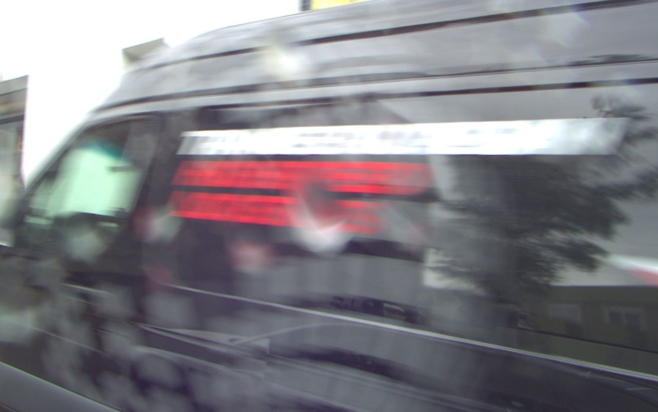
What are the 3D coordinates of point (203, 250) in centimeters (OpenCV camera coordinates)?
(-51, 17, 196)

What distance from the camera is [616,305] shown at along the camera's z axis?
1.36 m

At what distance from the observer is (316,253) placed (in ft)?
5.92

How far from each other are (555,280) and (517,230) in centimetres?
17

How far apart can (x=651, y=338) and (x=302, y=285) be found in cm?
100

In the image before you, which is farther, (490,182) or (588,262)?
(490,182)

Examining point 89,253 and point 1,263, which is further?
point 1,263

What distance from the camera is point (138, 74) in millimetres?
2385

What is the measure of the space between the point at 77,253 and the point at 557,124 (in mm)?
2006

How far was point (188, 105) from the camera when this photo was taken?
2191mm

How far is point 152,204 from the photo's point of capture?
2149mm

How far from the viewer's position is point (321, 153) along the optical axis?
1.89 metres

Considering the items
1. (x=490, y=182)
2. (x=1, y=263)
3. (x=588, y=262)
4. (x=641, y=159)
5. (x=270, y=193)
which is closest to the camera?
(x=588, y=262)

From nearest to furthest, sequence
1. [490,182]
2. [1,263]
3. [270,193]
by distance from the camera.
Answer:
[490,182], [270,193], [1,263]

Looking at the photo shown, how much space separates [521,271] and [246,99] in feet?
4.13

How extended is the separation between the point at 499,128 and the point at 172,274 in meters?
1.34

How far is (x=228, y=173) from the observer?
2059mm

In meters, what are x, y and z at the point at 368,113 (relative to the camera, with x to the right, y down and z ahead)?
(0.14, -0.32, 1.85)

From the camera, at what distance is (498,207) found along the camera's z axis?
1558 millimetres

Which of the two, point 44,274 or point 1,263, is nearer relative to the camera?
point 44,274

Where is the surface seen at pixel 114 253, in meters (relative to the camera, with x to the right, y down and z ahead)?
(-0.95, 0.20, 2.09)

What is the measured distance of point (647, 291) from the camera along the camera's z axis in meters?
1.38

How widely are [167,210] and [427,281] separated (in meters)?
1.14
